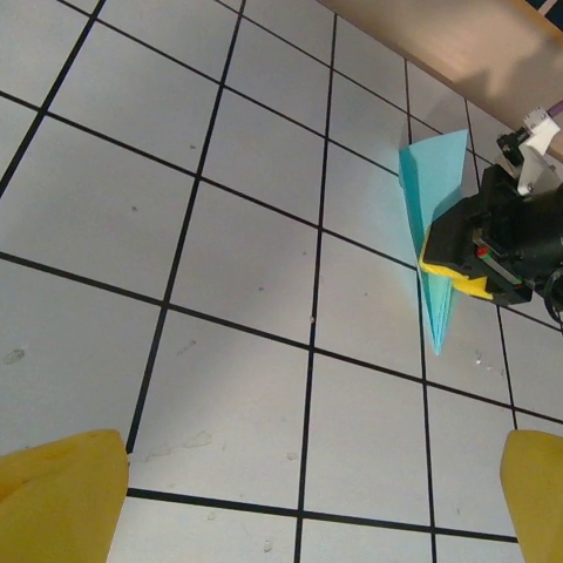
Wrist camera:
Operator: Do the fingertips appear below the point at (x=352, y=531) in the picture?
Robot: No.
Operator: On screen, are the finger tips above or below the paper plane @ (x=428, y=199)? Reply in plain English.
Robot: In the photo, the finger tips are below the paper plane @ (x=428, y=199).
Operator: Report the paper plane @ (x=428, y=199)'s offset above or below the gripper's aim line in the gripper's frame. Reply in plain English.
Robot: Shift 4.3 centimetres down.
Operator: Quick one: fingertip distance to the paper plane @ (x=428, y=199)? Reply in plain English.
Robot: Approximately 35.2 centimetres.
